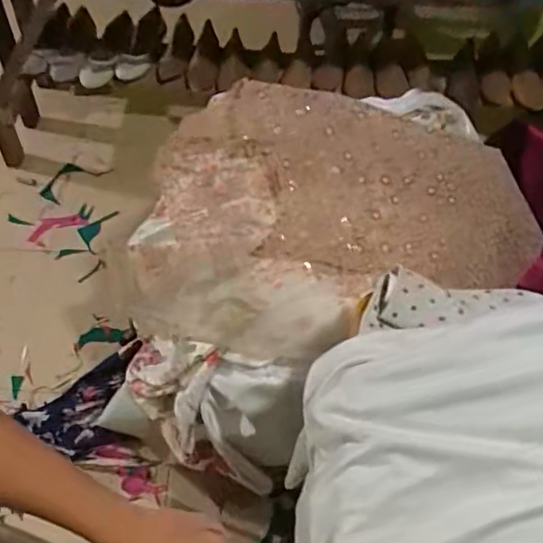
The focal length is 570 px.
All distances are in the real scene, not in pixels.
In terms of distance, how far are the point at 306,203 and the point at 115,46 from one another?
3.304ft

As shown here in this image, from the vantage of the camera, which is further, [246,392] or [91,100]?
[91,100]

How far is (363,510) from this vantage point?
1.775 feet

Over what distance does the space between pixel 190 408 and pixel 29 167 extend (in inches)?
44.98

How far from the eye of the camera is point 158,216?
978 millimetres

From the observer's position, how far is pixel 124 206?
1636mm

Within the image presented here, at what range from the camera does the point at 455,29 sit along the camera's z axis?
77.18 inches

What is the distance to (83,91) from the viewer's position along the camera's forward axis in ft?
6.269

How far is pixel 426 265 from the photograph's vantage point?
0.870 meters

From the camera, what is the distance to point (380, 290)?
0.647 m

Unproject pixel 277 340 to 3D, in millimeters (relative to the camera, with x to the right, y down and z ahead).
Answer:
(8, 104, 850)

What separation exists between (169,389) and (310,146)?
18.65 inches

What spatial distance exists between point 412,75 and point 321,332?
1.139m

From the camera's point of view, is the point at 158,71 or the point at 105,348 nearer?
the point at 105,348

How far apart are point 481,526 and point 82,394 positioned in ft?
3.303

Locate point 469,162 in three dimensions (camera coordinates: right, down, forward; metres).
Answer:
(0.317, -0.173, 0.967)

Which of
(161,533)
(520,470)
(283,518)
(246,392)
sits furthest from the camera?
(283,518)

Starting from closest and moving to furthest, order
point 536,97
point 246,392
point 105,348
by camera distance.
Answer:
point 246,392 < point 105,348 < point 536,97

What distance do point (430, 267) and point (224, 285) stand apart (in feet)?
1.018

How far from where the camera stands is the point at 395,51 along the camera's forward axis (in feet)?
5.937

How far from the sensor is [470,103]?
166.8 centimetres

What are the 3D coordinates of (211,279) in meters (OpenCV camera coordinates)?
(-0.097, 0.014, 0.908)

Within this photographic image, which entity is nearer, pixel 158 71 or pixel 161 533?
pixel 161 533
